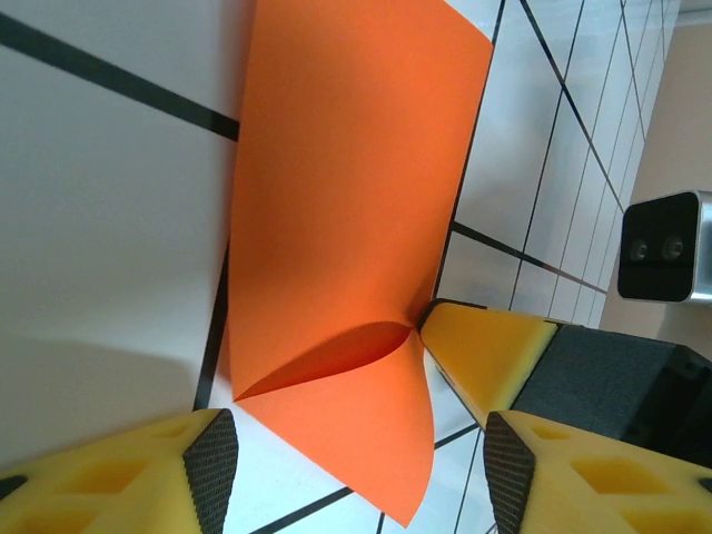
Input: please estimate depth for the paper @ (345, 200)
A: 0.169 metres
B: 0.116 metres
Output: B
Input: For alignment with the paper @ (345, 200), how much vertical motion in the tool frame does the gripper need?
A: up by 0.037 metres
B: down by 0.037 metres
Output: A
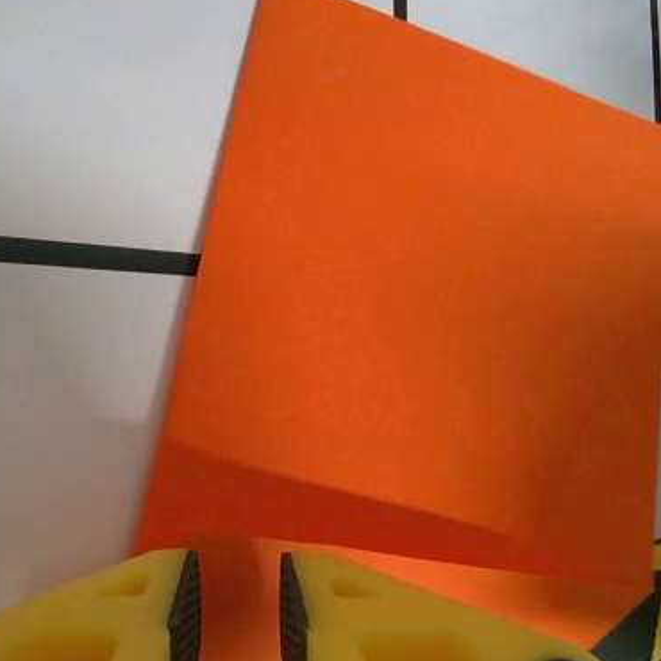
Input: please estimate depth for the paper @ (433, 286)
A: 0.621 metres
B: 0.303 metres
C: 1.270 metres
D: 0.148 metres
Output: D
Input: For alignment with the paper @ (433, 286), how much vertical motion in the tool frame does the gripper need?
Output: up by 0.014 metres
